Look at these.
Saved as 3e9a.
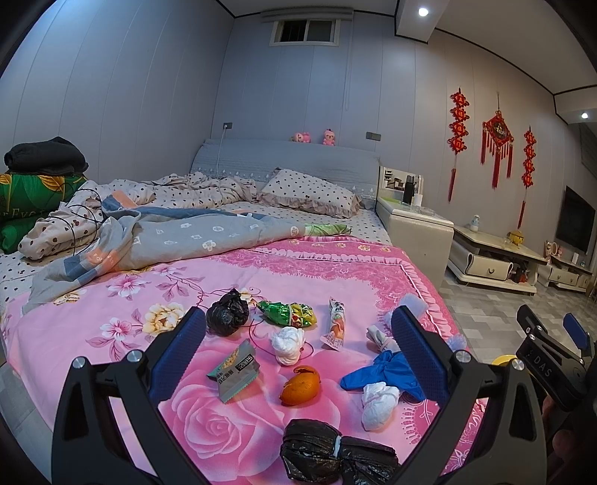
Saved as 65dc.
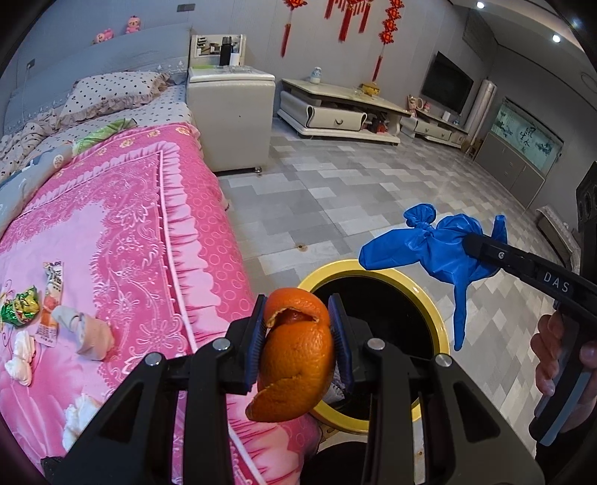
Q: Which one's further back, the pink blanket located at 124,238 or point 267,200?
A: point 267,200
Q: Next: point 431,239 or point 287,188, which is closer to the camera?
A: point 431,239
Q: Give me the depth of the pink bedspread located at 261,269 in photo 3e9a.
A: about 61.4cm
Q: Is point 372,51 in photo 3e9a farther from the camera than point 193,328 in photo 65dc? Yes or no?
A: yes
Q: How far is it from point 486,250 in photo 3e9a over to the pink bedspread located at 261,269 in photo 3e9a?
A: about 209.6cm
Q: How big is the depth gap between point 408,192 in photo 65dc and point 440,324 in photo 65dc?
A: about 127.2cm
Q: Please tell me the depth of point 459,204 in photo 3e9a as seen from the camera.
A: about 214.8cm
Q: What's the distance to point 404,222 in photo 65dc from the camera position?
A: about 129.9cm
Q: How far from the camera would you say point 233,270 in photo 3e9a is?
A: about 58.9cm
